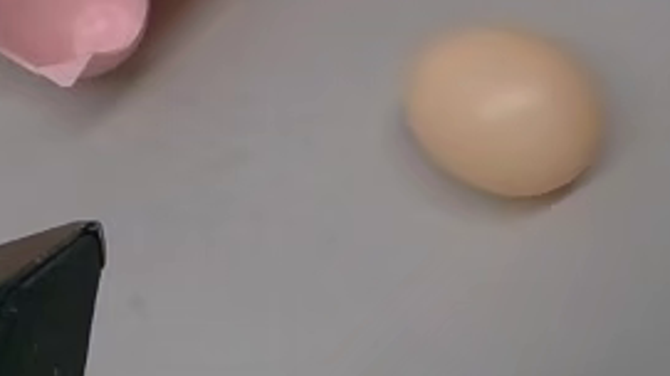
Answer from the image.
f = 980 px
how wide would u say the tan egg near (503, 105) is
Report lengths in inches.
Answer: Maybe 1.7 inches.
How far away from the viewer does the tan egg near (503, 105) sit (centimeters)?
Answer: Its depth is about 21.6 centimeters.
